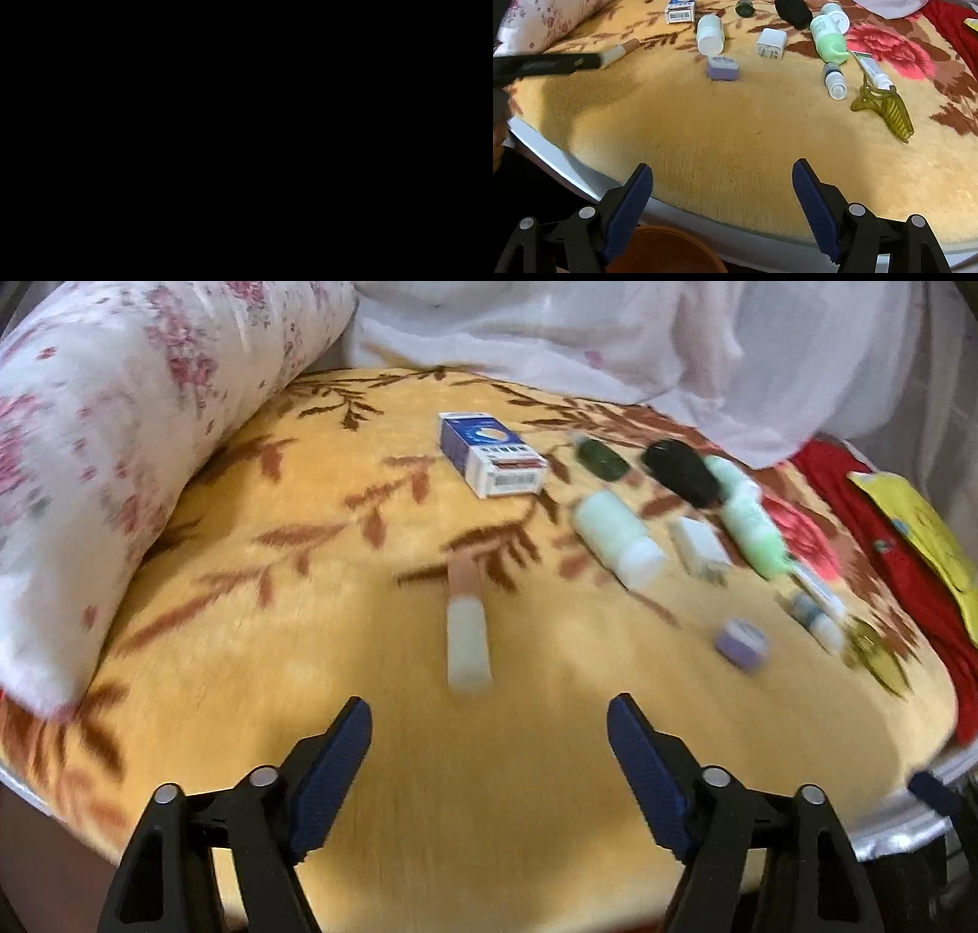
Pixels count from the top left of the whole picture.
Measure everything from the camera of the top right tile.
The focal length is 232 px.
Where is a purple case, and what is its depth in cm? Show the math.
Position in the image: (722, 68)
Endpoints: (706, 68), (738, 68)
Size in pixels = 738 − 706 = 32 px
Physical size ≈ 3.3 cm
Distance = focal length × physical size ÷ size in pixels = 232 × 3.3 ÷ 32 = 23.9 cm
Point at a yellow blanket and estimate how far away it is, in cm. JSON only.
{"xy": [758, 139], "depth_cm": 17.6}
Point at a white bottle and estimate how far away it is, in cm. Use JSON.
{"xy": [710, 34], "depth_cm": 30.7}
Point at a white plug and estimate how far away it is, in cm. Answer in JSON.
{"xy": [772, 44], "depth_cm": 31.1}
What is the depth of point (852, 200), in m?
0.134
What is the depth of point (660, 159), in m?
0.180
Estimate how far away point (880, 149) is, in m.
0.152
